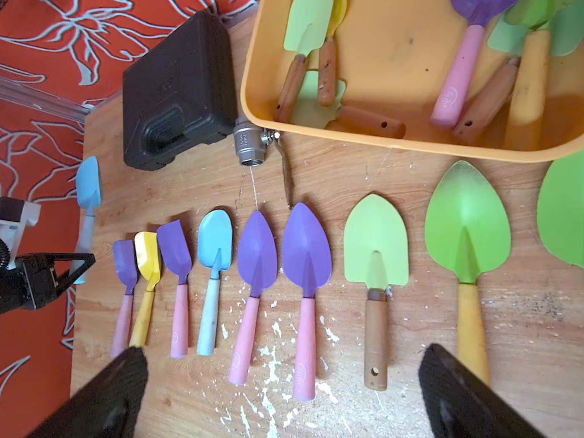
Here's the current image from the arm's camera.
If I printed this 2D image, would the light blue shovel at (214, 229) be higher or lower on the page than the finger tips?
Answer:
Higher.
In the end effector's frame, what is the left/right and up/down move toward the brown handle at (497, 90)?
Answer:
Right 19.7 centimeters, up 5.1 centimeters.
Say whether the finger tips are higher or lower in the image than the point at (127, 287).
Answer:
Lower.
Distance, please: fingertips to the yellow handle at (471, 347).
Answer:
24.2 centimeters.
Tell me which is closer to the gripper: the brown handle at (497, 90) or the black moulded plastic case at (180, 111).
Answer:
The brown handle.
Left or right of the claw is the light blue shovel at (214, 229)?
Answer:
Left.
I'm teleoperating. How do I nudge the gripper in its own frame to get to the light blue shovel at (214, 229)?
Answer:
Left 11.5 centimeters, down 16.0 centimeters, forward 32.7 centimeters.
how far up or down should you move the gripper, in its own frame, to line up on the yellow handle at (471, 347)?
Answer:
Down 13.7 centimeters.
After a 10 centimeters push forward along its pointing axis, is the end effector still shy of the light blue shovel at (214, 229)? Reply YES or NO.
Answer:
YES.
